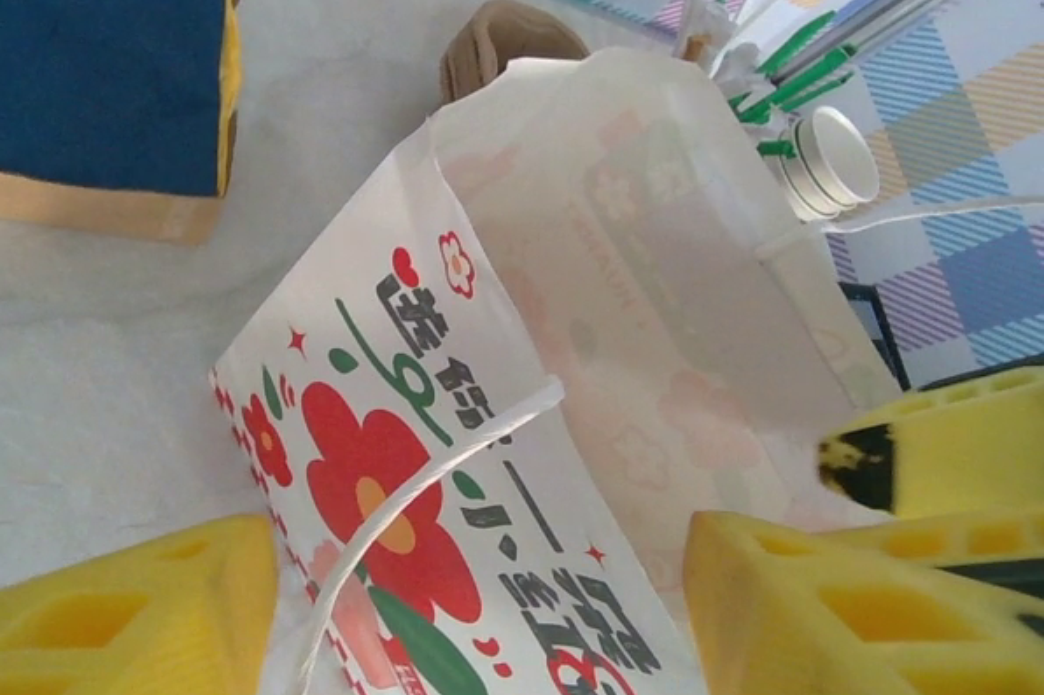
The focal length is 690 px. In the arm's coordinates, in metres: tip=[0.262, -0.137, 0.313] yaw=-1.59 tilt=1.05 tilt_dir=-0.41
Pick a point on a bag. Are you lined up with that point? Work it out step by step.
Bag: at (659, 272)
Where the gripper would land, going straight down: (123, 619)
Error right in the picture ≈ 0.135 m
Error up in the picture ≈ 0.118 m
Picture right, in the arm's axes = (cos(yaw), sin(yaw)) = (cos(-1.59), sin(-1.59)) = (-0.019, -1.000)
Picture up, in the arm's axes = (-sin(yaw), cos(yaw)) = (1.000, -0.019)
Move = error right · picture right + error up · picture up = 0.135 · (-0.019, -1.000) + 0.118 · (1.000, -0.019) = (0.115, -0.137) m
New position = tip + move = (0.262, -0.137) + (0.115, -0.137) = (0.377, -0.274) m
Distance to move = √(0.115² + (-0.137)²) = 0.179 m
Lined up (within 0.02 m)? 0.179 ≥ 0.02, so no
